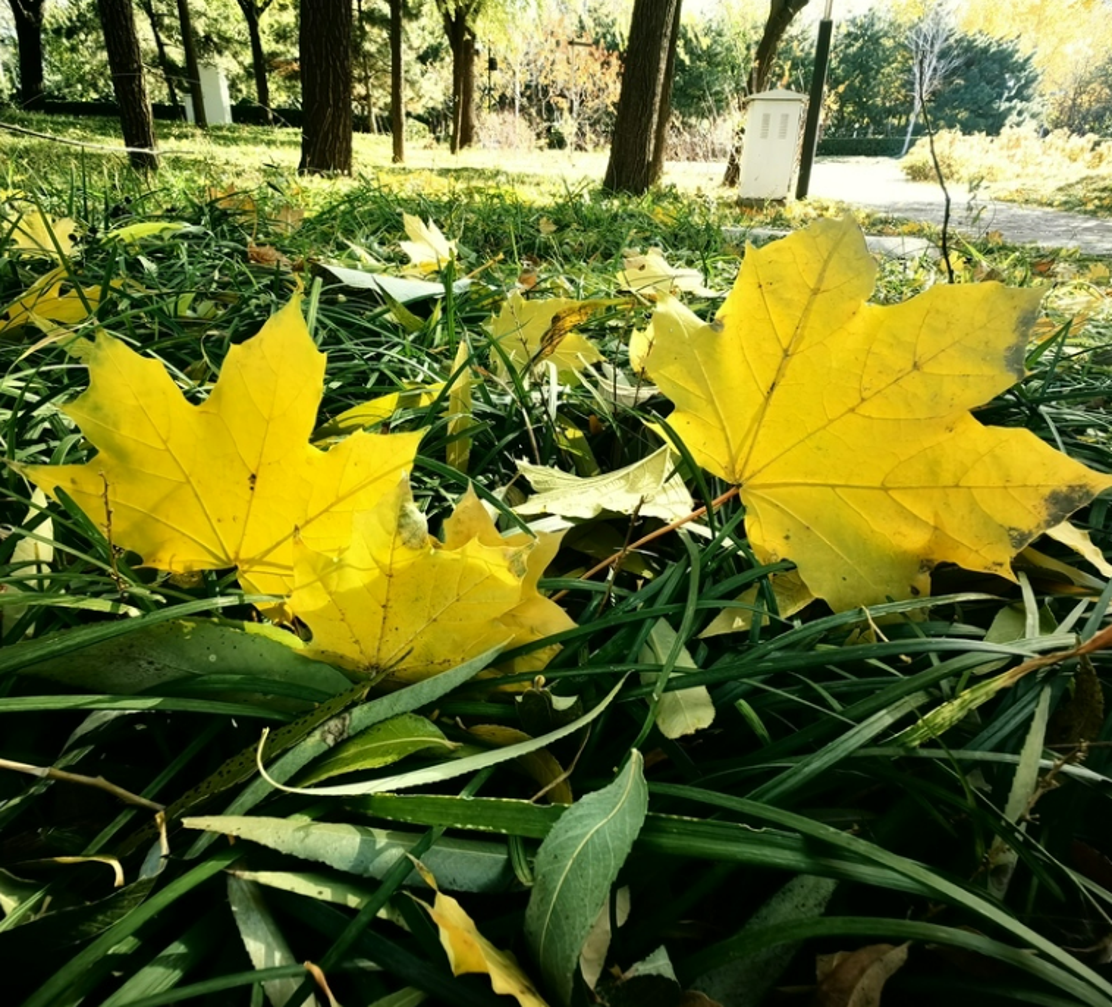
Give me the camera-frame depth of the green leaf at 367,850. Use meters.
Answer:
0.272 m
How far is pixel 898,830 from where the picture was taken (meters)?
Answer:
0.279 m
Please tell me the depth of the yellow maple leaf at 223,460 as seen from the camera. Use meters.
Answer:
0.288 m
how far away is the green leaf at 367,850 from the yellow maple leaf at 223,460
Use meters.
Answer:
0.125 m
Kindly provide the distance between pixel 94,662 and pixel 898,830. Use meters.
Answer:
0.246 m
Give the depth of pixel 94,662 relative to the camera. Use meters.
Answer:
0.282 m
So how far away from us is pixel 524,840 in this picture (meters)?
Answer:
0.276 m
